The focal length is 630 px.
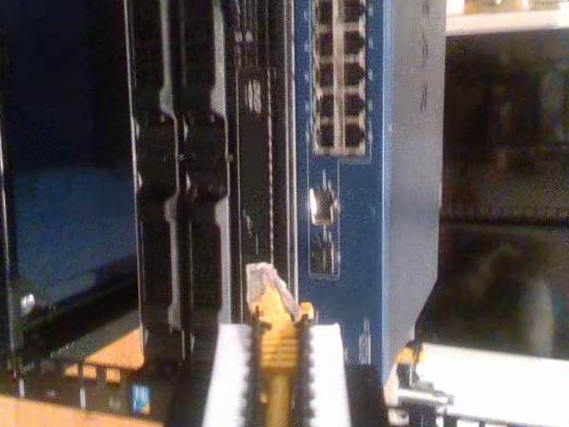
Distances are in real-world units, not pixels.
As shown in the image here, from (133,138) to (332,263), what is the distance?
0.121m

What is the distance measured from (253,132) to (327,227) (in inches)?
2.32

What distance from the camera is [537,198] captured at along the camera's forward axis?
976 millimetres

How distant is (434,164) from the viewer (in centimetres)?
46.9

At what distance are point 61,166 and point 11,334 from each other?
126 millimetres

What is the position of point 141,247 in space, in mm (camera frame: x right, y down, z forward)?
(-75, 18, 335)

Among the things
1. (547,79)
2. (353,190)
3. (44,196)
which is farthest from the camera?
(547,79)

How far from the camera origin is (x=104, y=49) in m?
0.474

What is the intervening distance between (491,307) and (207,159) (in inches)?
31.66

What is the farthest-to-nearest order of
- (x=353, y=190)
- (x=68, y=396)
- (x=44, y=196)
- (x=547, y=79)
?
(x=547, y=79) > (x=44, y=196) > (x=68, y=396) > (x=353, y=190)

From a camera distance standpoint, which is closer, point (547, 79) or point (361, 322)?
point (361, 322)

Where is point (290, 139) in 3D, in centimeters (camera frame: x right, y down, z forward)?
(0.3, -3.6, 30.5)

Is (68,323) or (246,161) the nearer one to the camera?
(246,161)

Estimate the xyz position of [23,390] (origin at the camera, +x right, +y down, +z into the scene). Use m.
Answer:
(-0.161, 0.109, 0.396)

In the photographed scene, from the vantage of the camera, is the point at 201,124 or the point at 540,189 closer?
the point at 201,124

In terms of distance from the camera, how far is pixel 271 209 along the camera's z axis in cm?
31.0

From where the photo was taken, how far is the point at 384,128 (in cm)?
29.7

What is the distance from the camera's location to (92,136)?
1.592ft

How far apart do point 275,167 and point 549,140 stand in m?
0.781

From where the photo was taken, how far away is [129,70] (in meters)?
0.322

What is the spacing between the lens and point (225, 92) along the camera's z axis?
1.009 feet

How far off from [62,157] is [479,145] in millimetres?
720

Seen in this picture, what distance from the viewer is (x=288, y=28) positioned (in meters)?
0.298
